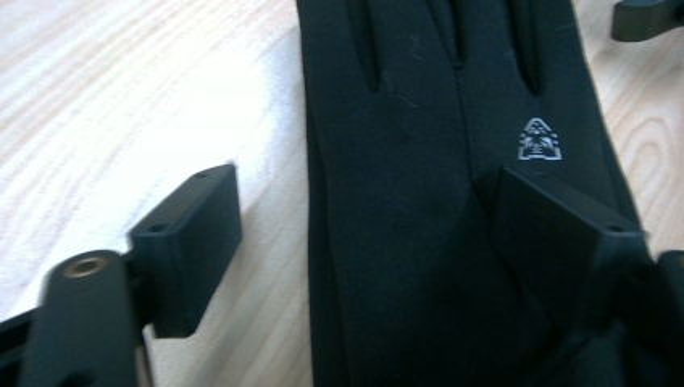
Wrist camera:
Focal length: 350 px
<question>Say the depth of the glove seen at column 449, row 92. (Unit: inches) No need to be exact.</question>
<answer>4 in</answer>
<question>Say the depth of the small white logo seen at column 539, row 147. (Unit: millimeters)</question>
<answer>100 mm</answer>
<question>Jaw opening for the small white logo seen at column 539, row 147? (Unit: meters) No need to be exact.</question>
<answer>0.01 m</answer>
